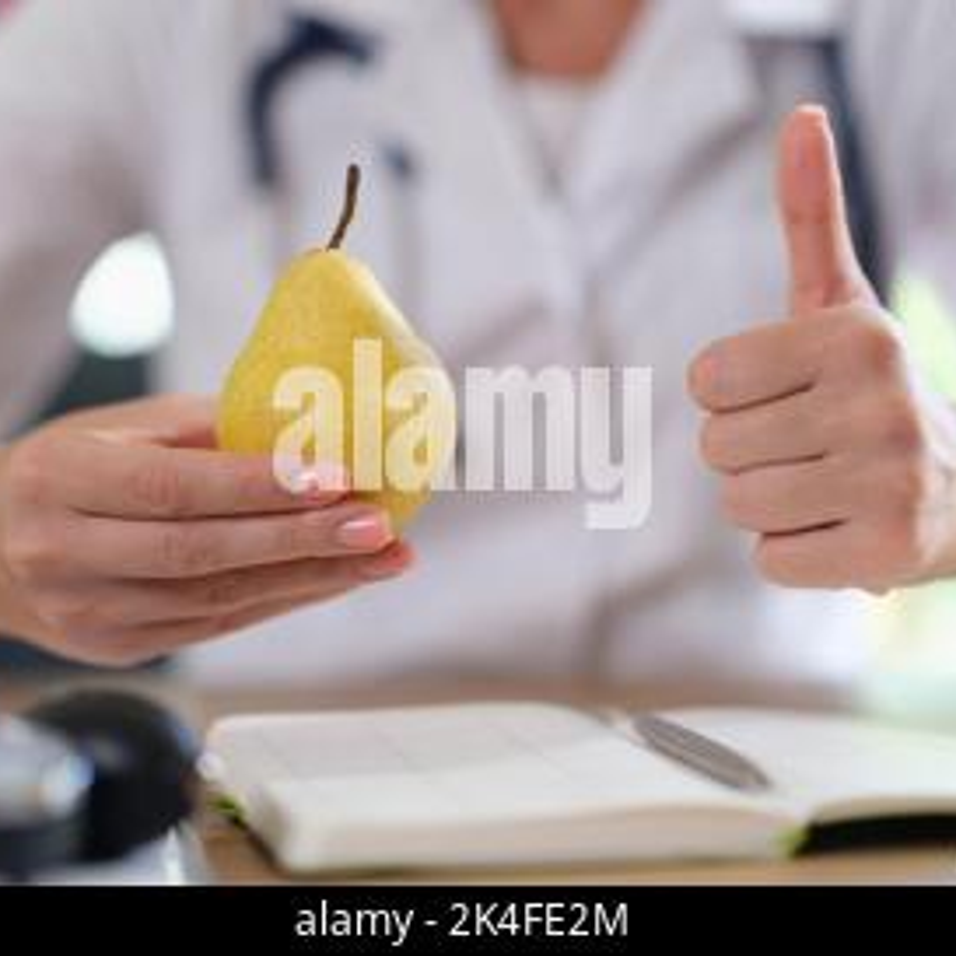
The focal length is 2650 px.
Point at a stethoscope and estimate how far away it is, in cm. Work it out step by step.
Pixel: (400, 155)
Opposite edges: (246, 106), (870, 176)
Size in the image = √((870 - 246)² + (176 - 106)²) = 628 px
Actual size ≈ 24.7 cm
Distance from the camera = focal length · actual size / size in the image = 2650 · 24.7 / 628 = 104.2 cm
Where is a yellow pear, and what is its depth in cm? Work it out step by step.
Pixel: (341, 383)
Opposite edges: (288, 267), (411, 516)
Size in the image = √((411 - 288)² + (516 - 267)²) = 278 px
Actual size ≈ 8.1 cm
Distance from the camera = focal length · actual size / size in the image = 2650 · 8.1 / 278 = 77.2 cm
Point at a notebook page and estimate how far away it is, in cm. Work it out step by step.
Pixel: (449, 768)
Opposite edges: (211, 747), (730, 796)
Size in the image = √((730 - 211)² + (796 - 747)²) = 521 px
Actual size ≈ 14.4 cm
Distance from the camera = focal length · actual size / size in the image = 2650 · 14.4 / 521 = 73.2 cm
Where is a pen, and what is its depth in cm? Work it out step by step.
Pixel: (702, 754)
Opposite edges: (632, 723), (772, 786)
Size in the image = √((772 - 632)² + (786 - 723)²) = 154 px
Actual size ≈ 4.3 cm
Distance from the camera = focal length · actual size / size in the image = 2650 · 4.3 / 154 = 74.0 cm
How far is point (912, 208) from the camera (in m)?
1.021
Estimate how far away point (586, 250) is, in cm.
108.2
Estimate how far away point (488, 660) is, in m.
1.051
